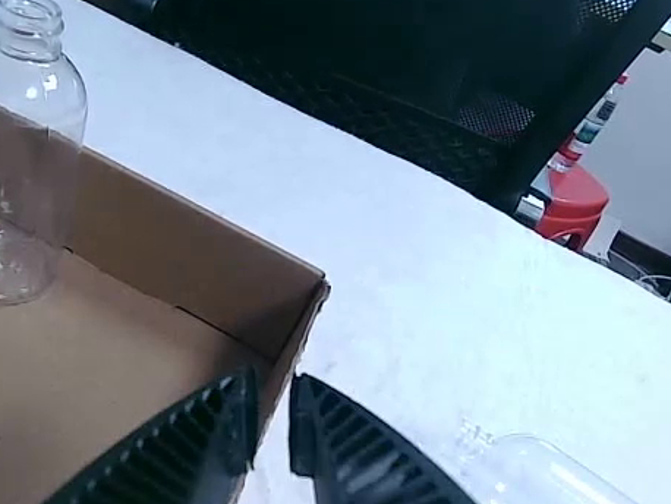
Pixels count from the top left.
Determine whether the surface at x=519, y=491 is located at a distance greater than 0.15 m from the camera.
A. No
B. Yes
B. Yes
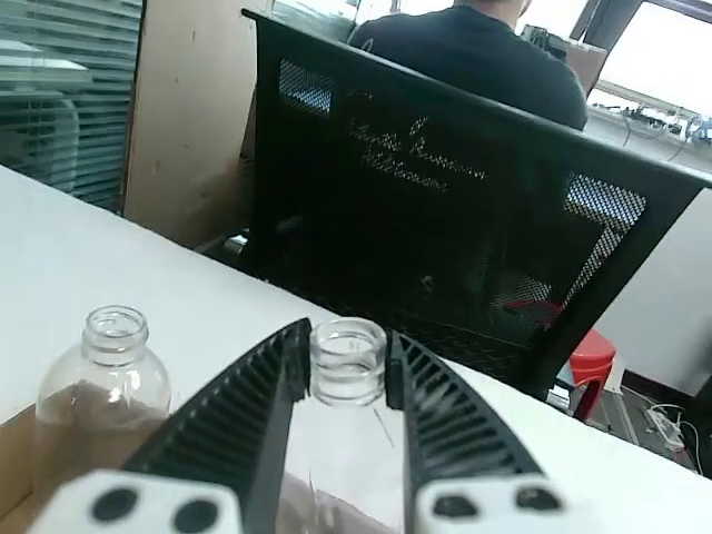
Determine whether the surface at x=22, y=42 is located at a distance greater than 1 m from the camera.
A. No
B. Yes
A. No
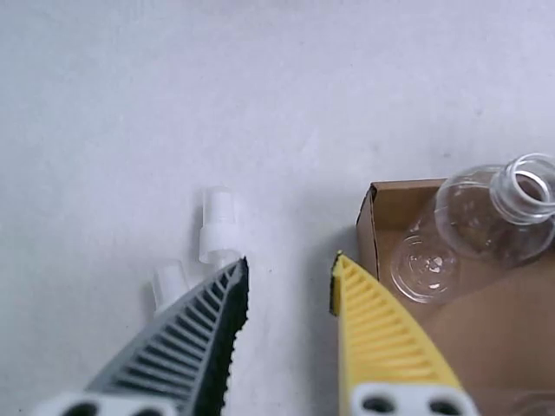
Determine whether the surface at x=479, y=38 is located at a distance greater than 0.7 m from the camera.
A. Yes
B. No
B. No
